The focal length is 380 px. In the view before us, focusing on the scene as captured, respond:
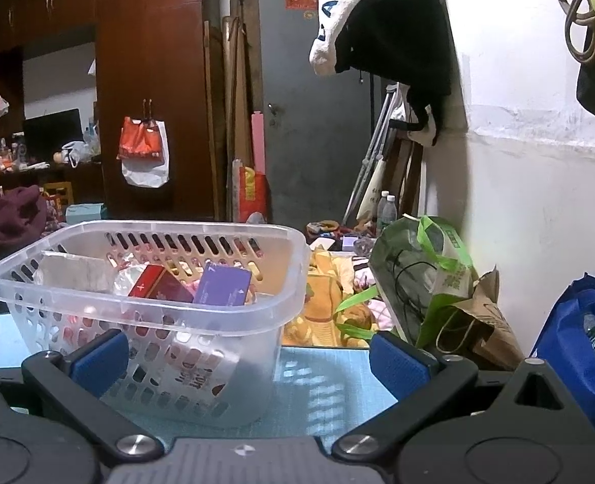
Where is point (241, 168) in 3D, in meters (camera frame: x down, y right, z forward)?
(-0.498, -0.374, 2.524)

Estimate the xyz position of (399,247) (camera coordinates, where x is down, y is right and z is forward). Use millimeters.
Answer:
(14, 261, 945)

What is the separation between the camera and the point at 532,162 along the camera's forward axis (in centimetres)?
72.3

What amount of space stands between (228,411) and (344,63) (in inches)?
42.67

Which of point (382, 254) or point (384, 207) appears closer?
point (382, 254)

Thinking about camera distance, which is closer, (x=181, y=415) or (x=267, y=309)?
(x=267, y=309)

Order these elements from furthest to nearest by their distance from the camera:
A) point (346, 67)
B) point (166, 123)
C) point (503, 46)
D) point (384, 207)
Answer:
point (166, 123), point (384, 207), point (346, 67), point (503, 46)

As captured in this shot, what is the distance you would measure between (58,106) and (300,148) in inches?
80.69

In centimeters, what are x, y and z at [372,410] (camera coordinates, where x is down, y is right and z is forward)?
(15.2, 7.2, 31.7)

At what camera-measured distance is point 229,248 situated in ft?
1.340

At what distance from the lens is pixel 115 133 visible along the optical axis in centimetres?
223.2

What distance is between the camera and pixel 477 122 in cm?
99.4

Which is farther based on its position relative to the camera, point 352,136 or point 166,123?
point 352,136

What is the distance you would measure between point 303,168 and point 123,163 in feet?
4.054

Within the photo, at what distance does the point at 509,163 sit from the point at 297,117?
6.269ft

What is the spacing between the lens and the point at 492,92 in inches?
34.39

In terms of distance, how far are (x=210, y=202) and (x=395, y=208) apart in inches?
50.68

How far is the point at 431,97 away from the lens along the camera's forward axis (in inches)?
45.60

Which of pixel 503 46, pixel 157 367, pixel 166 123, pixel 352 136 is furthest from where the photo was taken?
pixel 352 136

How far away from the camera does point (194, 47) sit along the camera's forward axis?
2.075 metres

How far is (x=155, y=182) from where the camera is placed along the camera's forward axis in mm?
2276

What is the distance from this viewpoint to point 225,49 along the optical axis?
2402mm

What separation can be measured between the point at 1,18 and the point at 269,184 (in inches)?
101.29
